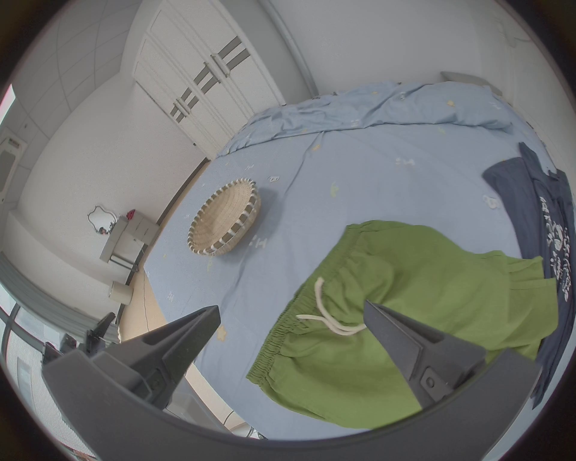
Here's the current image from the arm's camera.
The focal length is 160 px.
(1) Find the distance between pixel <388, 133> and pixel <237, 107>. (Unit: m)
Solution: 1.371 m.
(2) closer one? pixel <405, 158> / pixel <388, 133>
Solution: Pixel <405, 158>.
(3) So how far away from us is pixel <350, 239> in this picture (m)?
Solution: 0.242 m.
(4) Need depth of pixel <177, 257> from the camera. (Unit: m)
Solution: 0.580 m.
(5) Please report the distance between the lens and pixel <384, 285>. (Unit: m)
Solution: 0.175 m.
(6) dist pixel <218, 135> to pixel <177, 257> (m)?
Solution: 1.631 m.
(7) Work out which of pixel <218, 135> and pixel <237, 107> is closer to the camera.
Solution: Pixel <237, 107>.
